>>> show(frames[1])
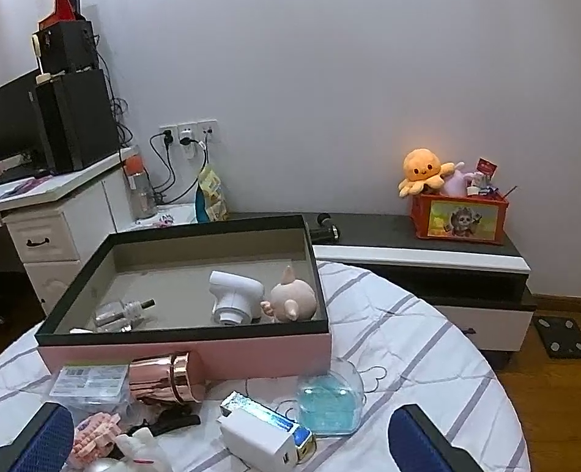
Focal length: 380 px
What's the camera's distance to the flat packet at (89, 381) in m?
0.28 meters
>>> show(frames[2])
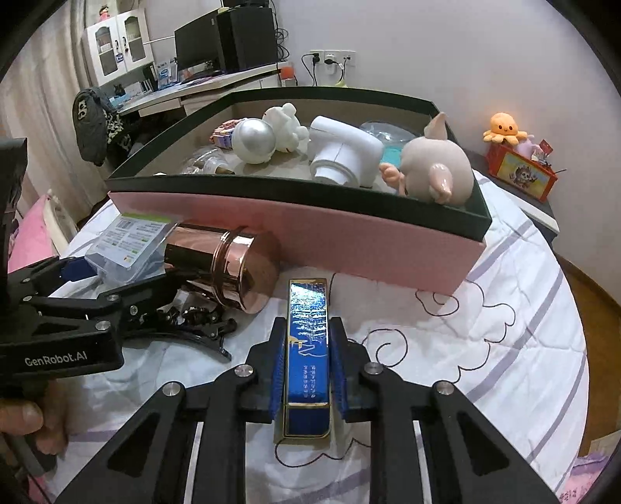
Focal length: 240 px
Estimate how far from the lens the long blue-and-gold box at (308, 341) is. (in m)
0.10 meters
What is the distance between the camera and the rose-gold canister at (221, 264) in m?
0.11 meters
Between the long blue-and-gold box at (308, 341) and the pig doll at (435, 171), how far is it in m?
0.09 meters
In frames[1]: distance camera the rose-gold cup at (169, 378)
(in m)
0.27 meters
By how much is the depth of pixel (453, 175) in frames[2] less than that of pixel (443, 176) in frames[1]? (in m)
1.11 meters
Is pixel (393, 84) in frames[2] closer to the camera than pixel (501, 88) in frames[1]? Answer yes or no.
Yes
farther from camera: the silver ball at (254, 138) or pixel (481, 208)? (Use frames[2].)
The silver ball at (254, 138)
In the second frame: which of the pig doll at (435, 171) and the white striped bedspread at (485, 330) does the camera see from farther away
The white striped bedspread
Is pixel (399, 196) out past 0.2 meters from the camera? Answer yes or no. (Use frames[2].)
No
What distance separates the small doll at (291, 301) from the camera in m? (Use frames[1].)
0.30 meters
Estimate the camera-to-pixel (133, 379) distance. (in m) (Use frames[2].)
0.10 meters
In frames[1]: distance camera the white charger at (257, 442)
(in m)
0.22 meters
